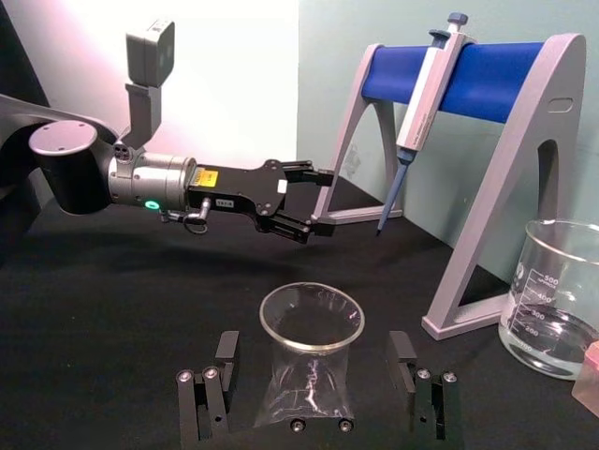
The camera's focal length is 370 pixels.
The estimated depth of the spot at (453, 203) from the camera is 54.0 cm.
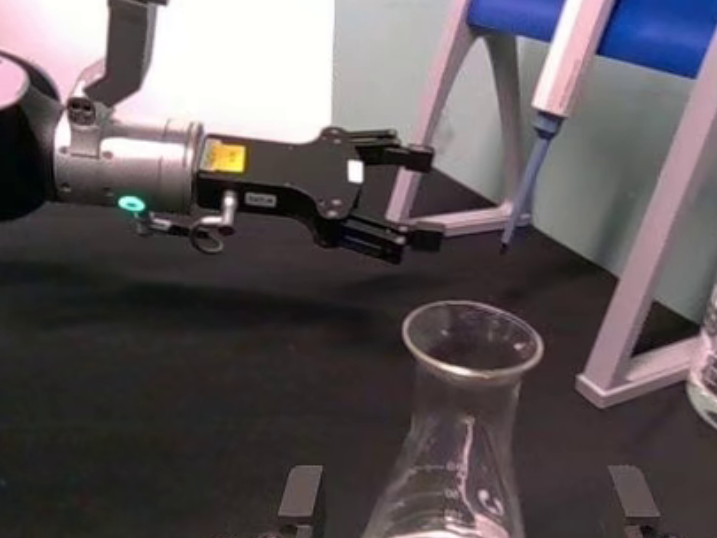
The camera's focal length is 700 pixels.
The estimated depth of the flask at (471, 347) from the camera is 23.5 cm.
